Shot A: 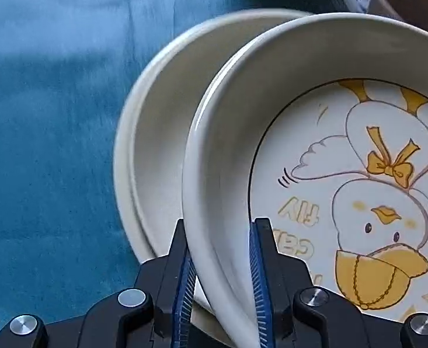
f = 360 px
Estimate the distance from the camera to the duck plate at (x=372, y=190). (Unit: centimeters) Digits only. 14.9
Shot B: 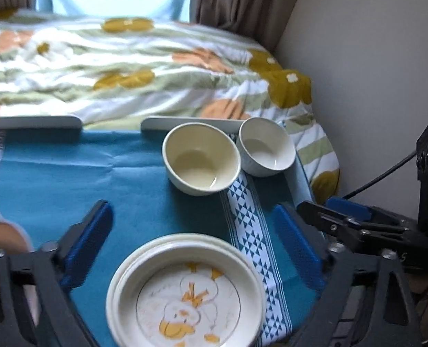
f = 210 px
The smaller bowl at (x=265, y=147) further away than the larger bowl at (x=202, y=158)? yes
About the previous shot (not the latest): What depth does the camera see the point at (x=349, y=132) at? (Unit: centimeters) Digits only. 15.8
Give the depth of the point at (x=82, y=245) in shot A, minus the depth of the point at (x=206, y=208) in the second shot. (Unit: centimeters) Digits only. -16.1
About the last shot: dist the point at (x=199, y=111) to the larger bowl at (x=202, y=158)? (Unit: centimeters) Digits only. 40.7
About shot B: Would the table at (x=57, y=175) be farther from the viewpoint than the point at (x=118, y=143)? no
